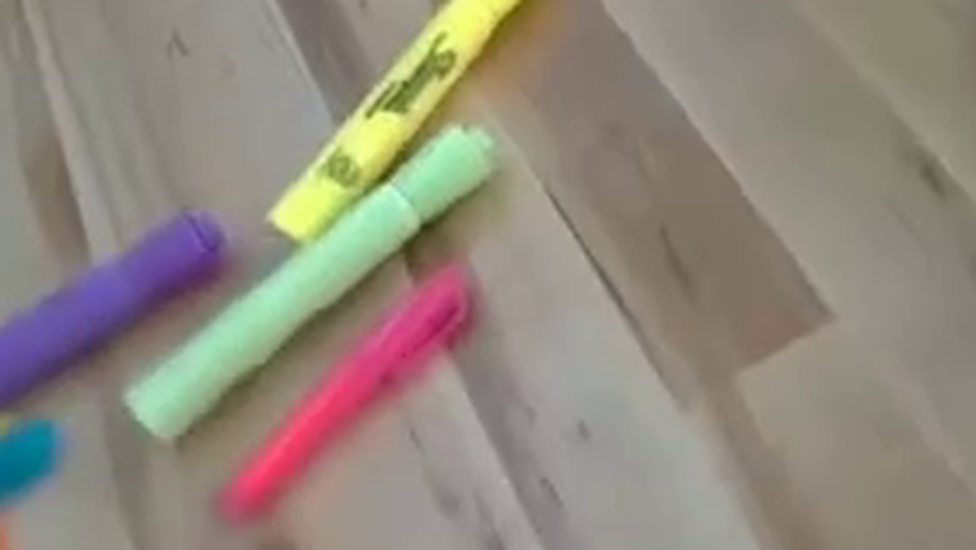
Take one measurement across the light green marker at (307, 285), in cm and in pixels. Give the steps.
True span ≈ 12.0 cm
Edges: (140, 423), (487, 139)
Apparent span = √((487 - 140)² + (423 - 139)²) = 448 px
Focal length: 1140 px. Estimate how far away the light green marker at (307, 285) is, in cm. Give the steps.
Depth = focal length · true span / apparent span = 1140 · 12.0 / 448 = 30.5 cm
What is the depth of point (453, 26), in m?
0.33
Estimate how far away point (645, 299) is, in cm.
28.8
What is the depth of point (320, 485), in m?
0.29
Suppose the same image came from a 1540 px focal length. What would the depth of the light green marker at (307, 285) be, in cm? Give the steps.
Depth = focal length · true span / apparent span = 1540 · 12.0 / 448 = 41.2 cm
